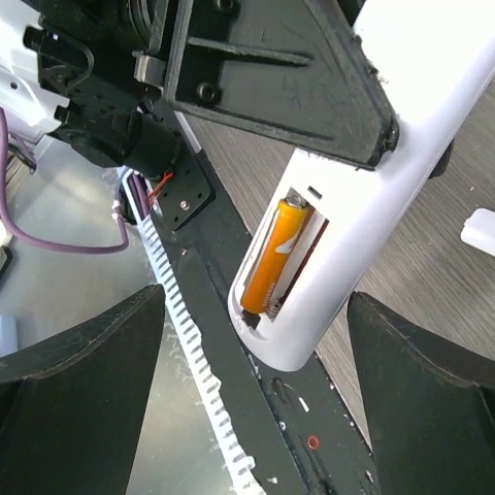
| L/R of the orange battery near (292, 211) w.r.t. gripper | Right. |
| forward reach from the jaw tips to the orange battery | 1.2 centimetres. |
